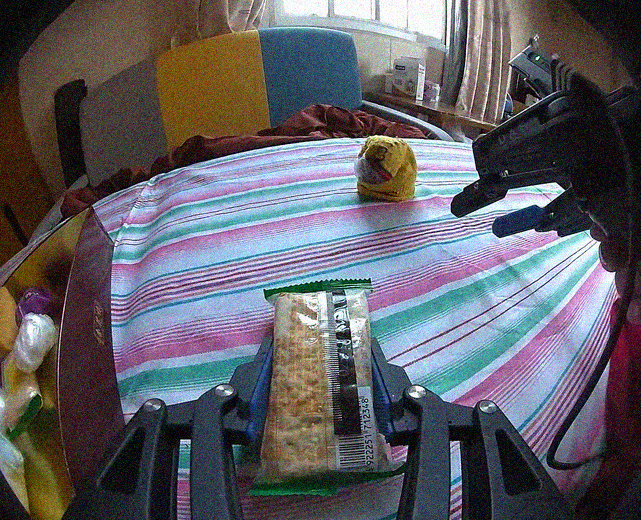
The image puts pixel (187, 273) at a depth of 16.4 cm.
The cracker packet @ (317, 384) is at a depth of 9.2 cm.
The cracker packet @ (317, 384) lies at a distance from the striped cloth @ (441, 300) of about 10.5 cm.
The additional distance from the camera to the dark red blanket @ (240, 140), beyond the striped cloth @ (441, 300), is 20.6 cm.
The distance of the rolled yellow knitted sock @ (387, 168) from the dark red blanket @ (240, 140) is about 28.5 cm.
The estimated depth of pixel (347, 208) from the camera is 22.4 cm.
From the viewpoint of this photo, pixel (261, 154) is 32.7 cm away.
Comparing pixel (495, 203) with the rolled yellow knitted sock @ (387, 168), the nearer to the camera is the rolled yellow knitted sock @ (387, 168).
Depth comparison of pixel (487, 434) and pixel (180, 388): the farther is pixel (180, 388).
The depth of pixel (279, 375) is 9.5 cm.
